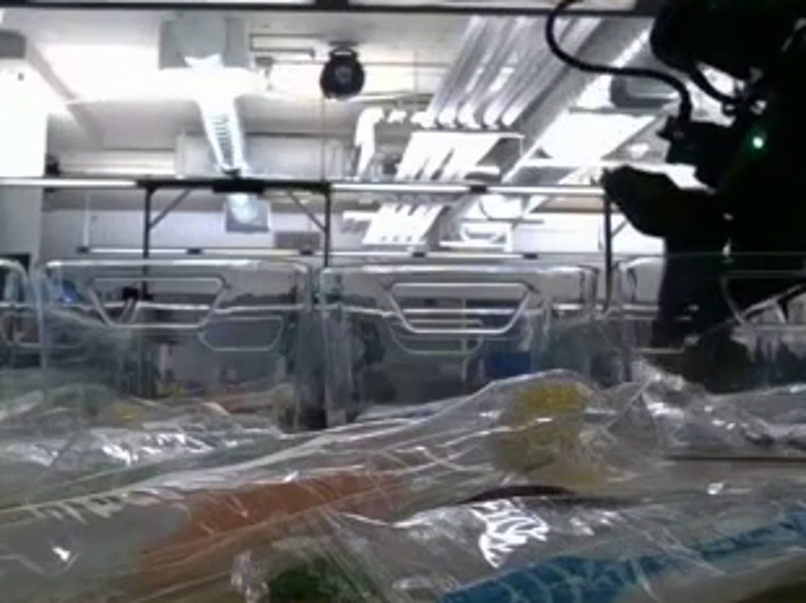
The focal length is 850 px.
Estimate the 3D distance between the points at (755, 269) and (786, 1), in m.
0.164
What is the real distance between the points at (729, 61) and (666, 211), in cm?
9.7
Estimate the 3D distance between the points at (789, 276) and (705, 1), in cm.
17.4
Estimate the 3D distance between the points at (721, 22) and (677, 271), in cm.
15.4
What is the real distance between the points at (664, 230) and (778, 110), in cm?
9.2
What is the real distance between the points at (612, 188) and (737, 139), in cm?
8.4
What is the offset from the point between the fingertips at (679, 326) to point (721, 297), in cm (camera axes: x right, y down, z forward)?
2.1, -1.9, -1.5
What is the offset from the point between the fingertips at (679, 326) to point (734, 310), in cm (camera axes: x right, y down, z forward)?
2.4, -1.1, -2.5
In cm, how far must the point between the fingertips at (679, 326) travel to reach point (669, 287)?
3.7
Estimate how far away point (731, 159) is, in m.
0.515
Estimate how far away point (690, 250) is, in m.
0.510
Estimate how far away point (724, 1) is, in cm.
48.1
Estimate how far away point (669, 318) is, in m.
0.560
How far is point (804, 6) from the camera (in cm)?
47.1
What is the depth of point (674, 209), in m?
0.483
